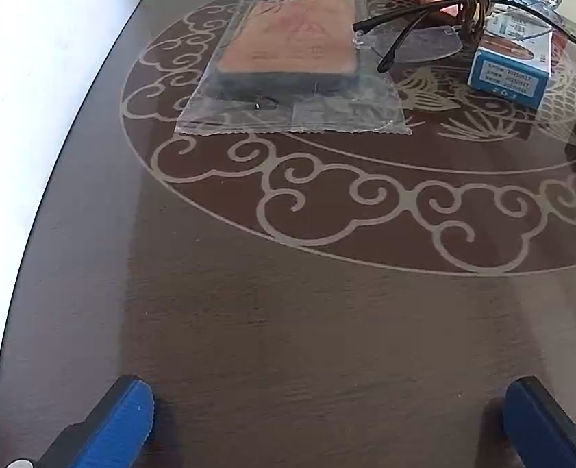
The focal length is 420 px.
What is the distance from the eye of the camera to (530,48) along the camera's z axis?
18.6 centimetres

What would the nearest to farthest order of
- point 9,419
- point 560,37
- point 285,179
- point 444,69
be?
1. point 9,419
2. point 285,179
3. point 444,69
4. point 560,37

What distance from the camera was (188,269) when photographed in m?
0.141

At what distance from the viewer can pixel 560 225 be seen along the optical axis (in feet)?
0.461

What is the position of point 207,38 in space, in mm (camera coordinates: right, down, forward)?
(-54, -128, 253)

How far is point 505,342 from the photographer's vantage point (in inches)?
4.52

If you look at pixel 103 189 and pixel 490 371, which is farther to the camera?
pixel 103 189

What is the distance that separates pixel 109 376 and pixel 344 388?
72 mm

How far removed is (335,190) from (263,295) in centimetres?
5.1

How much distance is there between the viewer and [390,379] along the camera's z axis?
11.2cm

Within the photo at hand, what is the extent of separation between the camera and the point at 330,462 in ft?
0.325

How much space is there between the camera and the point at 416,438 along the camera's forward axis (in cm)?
10.1

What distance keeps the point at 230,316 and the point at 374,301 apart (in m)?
0.045

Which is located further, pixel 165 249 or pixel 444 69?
pixel 444 69

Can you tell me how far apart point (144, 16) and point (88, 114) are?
14.1cm

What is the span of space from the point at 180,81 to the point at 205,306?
14.3cm

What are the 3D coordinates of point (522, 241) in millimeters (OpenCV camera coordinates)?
(85, 2, 137)

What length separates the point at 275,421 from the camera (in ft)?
0.352

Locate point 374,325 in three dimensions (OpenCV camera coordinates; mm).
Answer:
(26, 27, 123)

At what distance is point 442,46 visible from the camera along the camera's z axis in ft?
0.750

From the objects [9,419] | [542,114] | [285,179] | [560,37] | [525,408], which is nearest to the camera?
[525,408]

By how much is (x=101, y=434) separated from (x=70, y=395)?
45mm

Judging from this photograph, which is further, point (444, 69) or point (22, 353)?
point (444, 69)
